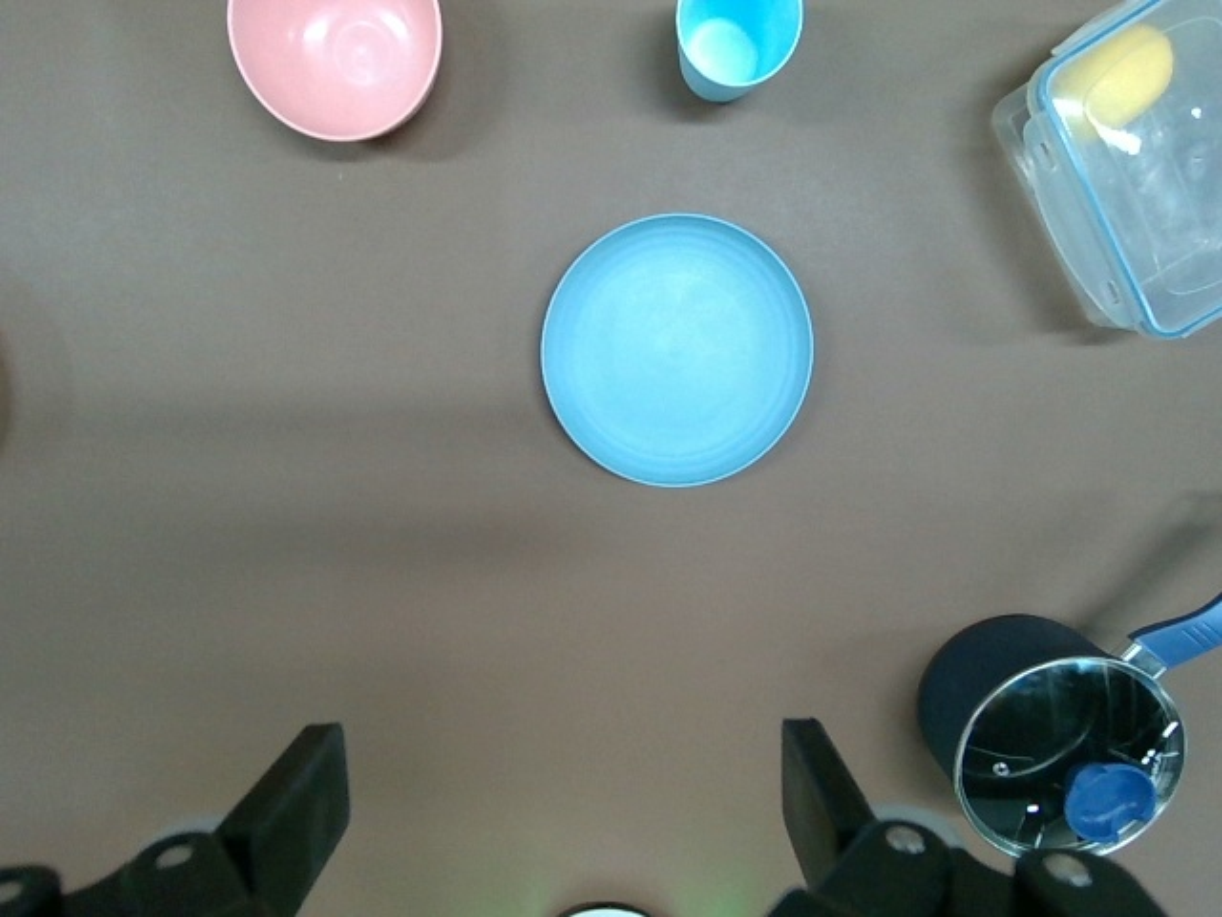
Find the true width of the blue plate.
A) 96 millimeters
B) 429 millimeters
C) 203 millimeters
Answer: C) 203 millimeters
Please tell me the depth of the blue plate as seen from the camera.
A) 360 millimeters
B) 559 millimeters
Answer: B) 559 millimeters
